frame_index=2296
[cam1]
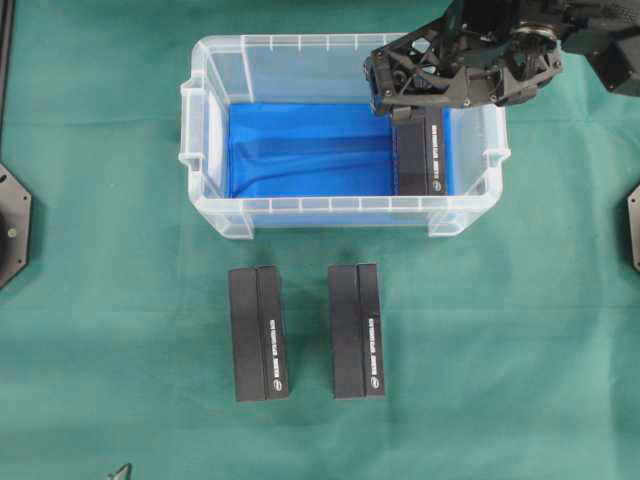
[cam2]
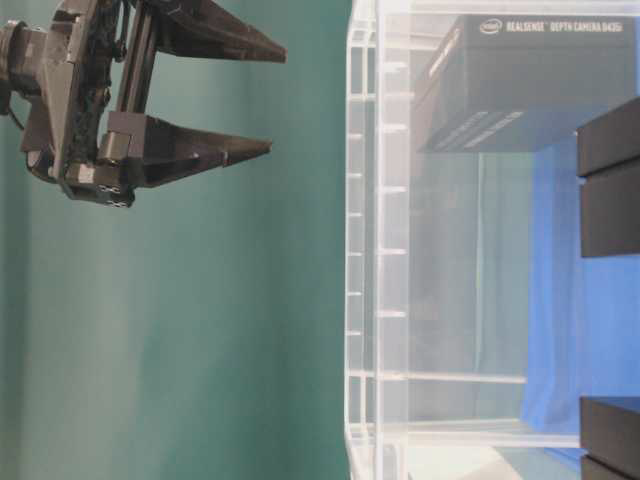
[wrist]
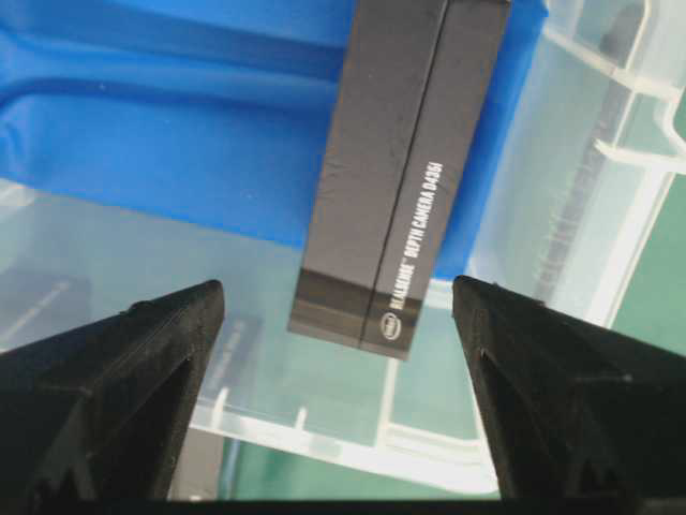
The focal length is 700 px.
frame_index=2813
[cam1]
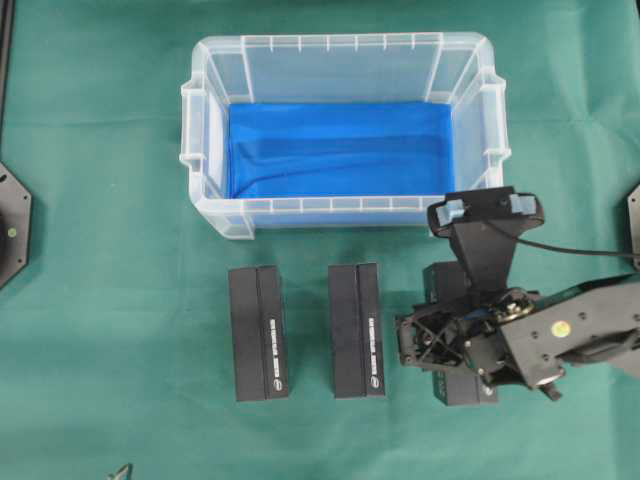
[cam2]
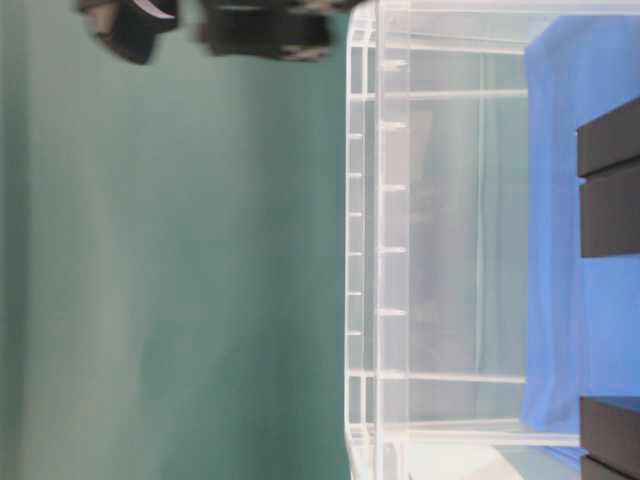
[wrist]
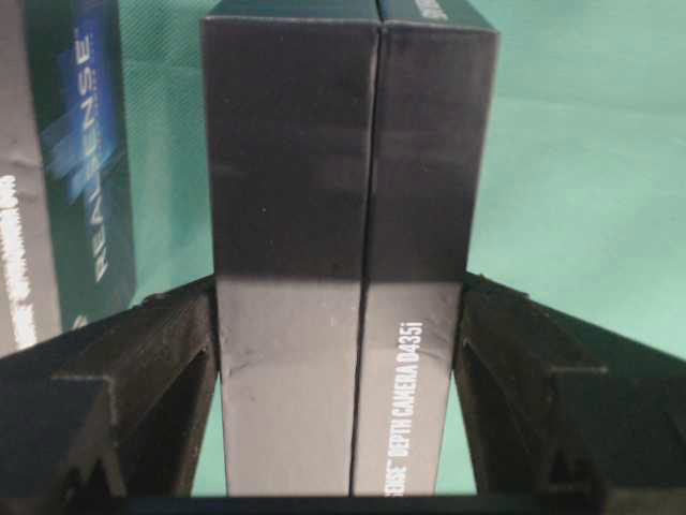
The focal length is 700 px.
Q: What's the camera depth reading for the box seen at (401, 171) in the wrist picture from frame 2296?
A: Roughly 0.257m.
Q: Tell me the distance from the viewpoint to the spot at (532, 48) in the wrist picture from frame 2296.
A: Roughly 0.316m.
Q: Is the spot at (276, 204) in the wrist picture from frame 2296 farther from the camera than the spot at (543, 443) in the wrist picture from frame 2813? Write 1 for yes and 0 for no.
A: 1
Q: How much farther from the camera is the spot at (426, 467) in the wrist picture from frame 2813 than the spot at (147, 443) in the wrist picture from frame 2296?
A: 0.034m.
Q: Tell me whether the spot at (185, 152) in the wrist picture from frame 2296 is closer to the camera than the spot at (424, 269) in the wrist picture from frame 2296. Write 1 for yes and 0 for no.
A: 0
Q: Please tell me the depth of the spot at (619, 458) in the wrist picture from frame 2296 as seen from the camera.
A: Roughly 0.082m.
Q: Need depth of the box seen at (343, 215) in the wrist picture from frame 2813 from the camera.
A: Roughly 0.126m.
